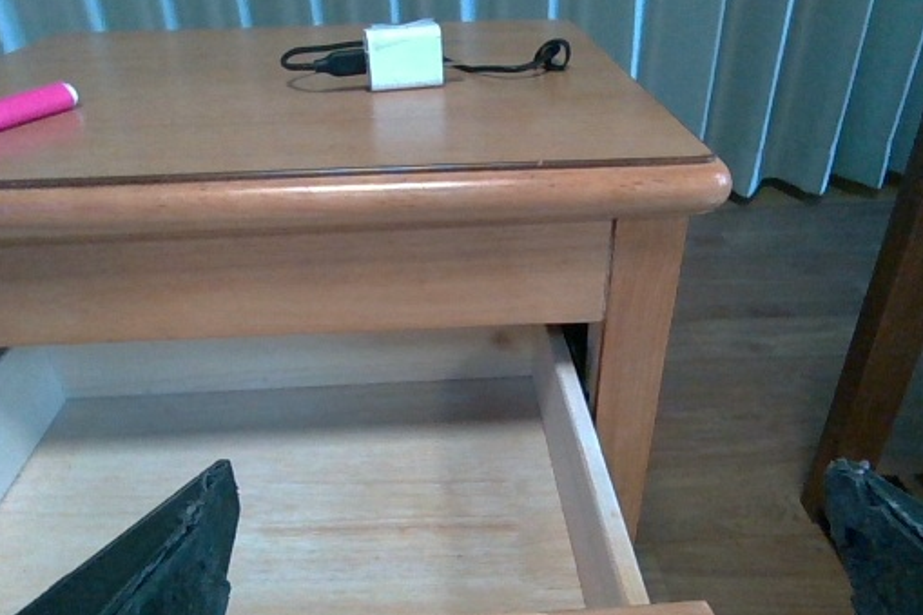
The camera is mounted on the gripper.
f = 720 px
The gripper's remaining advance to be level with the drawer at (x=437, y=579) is 18.3 cm.
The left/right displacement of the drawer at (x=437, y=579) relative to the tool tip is 2.1 cm to the left.
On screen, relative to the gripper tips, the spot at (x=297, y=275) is higher.
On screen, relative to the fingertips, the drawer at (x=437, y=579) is lower.
